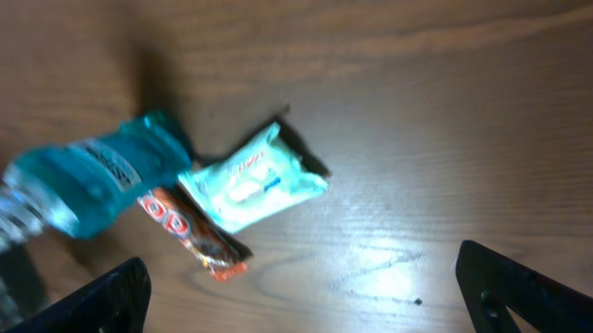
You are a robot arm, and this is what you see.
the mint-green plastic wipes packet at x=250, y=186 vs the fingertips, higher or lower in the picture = higher
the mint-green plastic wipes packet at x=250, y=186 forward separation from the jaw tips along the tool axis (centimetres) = 17.0
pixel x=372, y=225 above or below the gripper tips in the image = above
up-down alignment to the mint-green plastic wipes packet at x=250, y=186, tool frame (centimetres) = 6.1 down
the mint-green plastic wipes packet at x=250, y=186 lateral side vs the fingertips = left
